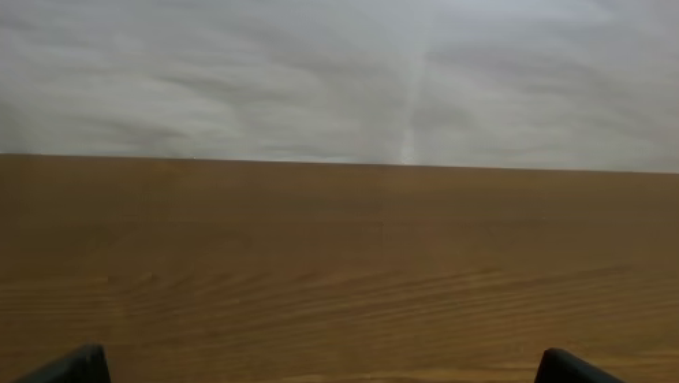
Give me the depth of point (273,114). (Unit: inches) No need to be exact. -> 25 in.
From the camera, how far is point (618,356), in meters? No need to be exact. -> 0.37 m.
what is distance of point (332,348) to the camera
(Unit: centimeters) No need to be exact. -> 34 cm.
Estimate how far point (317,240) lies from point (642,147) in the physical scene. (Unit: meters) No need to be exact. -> 0.63 m.
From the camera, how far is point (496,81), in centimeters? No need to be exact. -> 66 cm.
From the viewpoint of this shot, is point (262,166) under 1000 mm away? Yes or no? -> Yes.
